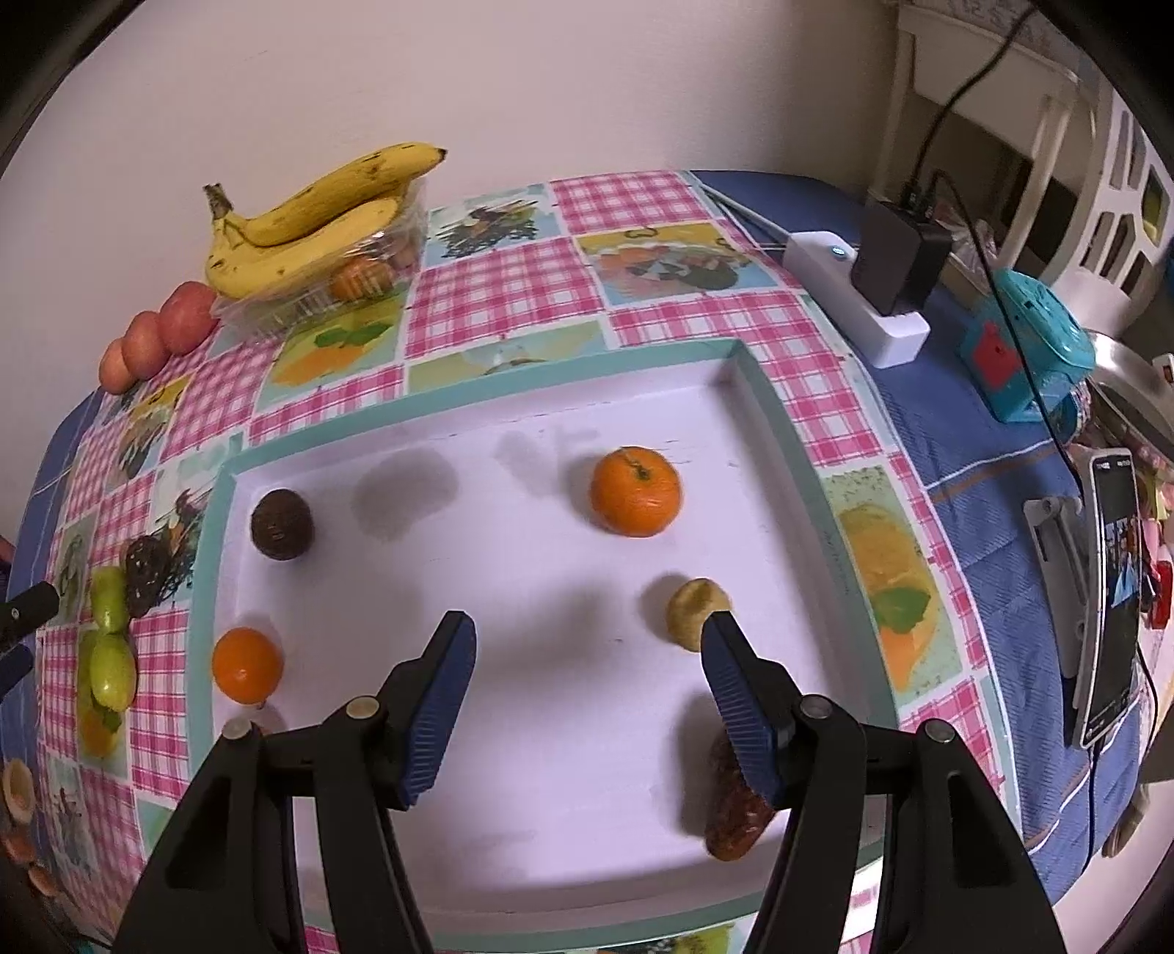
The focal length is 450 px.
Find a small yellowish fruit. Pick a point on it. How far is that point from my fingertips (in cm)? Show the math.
Where the fingertips would meet: at (588, 628), depth ≈ 12.9 cm
Small yellowish fruit: at (695, 604), depth ≈ 14.4 cm
Ahead = object depth − fingertip depth = 14.4 − 12.9 = 1.5 cm
Right of the fingertips ≈ 3.6 cm
Down from the fingertips ≈ -0.3 cm
Total distance = √(ahead² + right² + down²) = √(1.5² + 3.6² + (-0.3)²) = 3.9 cm
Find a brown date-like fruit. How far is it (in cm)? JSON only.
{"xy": [734, 815], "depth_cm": 10.9}
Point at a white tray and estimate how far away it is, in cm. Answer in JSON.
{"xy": [514, 734], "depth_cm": 14.7}
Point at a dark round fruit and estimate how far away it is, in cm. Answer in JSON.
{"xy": [281, 525], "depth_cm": 16.6}
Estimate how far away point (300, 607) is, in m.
0.17
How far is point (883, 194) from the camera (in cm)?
32.8
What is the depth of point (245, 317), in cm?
24.6
